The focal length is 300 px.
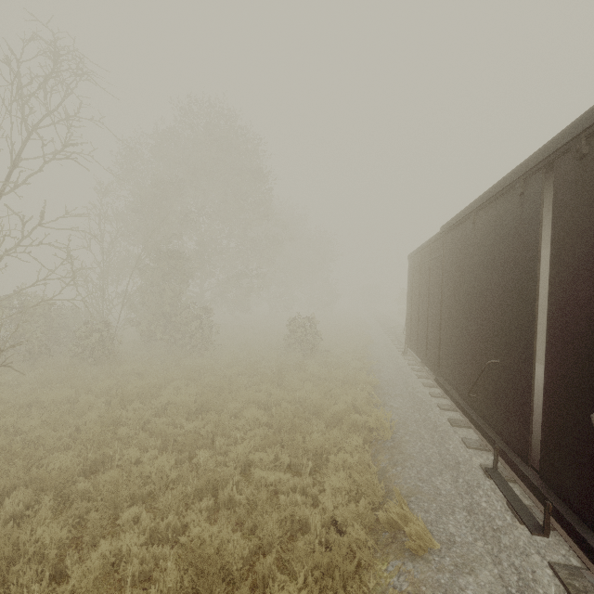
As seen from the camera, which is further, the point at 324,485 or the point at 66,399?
the point at 66,399

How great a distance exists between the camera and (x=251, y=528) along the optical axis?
479cm

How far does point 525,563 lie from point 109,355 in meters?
14.8

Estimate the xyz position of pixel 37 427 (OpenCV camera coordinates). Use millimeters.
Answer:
(-6257, 3145, 7164)

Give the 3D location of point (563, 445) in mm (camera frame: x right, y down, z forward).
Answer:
(2548, 1422, 2836)

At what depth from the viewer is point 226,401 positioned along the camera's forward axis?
9.11 m

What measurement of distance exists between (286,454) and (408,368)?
8197mm

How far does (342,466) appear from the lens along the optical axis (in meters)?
6.48

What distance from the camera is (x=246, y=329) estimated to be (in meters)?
25.0

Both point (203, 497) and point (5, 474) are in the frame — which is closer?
point (203, 497)

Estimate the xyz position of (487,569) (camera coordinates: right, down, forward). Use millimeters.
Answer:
(2332, 3330, 3631)

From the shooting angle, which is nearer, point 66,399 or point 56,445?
point 56,445

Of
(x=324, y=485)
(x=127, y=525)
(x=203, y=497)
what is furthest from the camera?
(x=324, y=485)

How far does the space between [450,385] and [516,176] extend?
14.3ft

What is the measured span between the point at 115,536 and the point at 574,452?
5.91 metres

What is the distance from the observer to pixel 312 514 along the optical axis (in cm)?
471

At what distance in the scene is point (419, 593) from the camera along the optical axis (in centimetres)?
340

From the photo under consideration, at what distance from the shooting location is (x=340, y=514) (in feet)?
15.6

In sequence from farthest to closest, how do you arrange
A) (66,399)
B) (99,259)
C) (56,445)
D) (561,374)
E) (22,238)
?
1. (99,259)
2. (66,399)
3. (22,238)
4. (56,445)
5. (561,374)

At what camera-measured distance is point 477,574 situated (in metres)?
3.57

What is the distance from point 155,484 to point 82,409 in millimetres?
4392
